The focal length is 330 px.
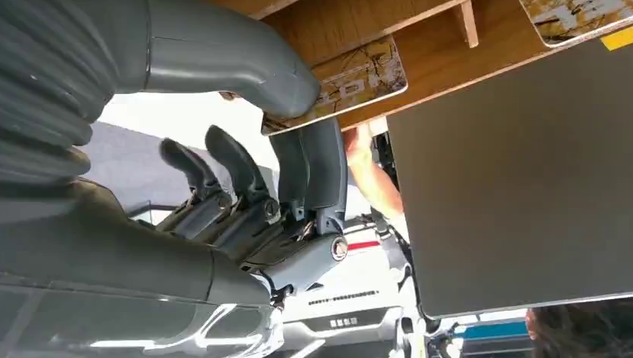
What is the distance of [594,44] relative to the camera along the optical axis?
0.702ft

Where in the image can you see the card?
(352,81)

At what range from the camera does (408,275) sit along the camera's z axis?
1792 millimetres

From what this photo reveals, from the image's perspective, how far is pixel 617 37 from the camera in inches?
8.25

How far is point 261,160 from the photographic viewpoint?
588 millimetres
